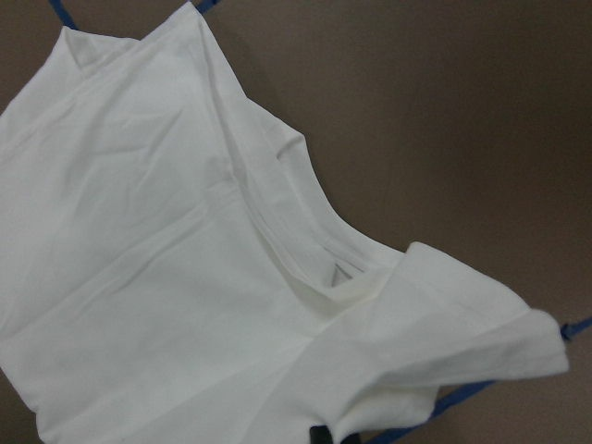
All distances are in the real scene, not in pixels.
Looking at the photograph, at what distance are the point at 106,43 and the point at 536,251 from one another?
0.414 meters

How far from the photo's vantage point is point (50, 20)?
40.6cm

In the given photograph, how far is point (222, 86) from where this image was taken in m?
0.375

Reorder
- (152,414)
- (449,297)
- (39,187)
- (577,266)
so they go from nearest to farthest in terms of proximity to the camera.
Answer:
(449,297), (577,266), (152,414), (39,187)

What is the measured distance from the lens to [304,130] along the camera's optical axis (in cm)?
36.8

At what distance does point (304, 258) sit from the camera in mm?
357

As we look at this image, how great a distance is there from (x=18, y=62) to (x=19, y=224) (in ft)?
0.513

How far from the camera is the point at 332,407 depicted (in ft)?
0.532

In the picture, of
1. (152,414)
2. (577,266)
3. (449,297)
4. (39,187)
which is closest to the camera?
(449,297)

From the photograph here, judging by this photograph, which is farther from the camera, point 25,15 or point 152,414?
point 25,15

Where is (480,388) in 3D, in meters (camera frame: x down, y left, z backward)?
(0.134, -0.145, -0.339)

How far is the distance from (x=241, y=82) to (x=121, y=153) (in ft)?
0.410

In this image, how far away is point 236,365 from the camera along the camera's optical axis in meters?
0.358

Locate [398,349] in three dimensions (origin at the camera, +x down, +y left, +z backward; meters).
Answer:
(0.065, -0.051, -0.217)

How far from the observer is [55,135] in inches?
15.59

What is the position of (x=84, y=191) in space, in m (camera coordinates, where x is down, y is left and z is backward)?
(-0.026, 0.193, -0.388)

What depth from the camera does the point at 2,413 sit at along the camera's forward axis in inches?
15.30

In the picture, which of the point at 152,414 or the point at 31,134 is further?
the point at 31,134

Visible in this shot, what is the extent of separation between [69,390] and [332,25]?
1.296 feet

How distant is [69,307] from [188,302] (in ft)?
0.367

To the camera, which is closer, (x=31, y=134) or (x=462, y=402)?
(x=462, y=402)

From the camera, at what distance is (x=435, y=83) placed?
1.169ft

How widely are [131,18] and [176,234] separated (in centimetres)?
20.6
